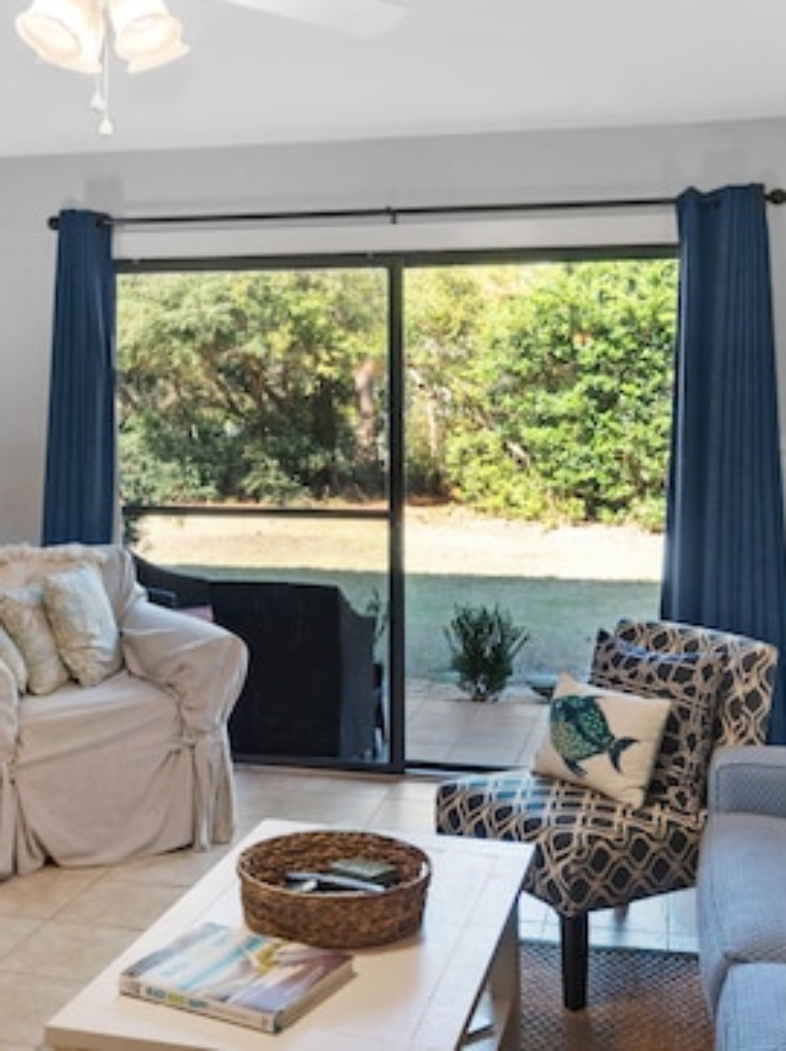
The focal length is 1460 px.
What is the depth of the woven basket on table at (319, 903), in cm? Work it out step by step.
Edge pixels: (236, 878), (427, 899)
Real span ~ 34.1 cm
Apparent span = sqrt((427 - 236)**2 + (899 - 878)**2) = 192 px
Distance from the camera = focal length * real span / apparent span = 1460 * 34.1 / 192 = 259.3 cm
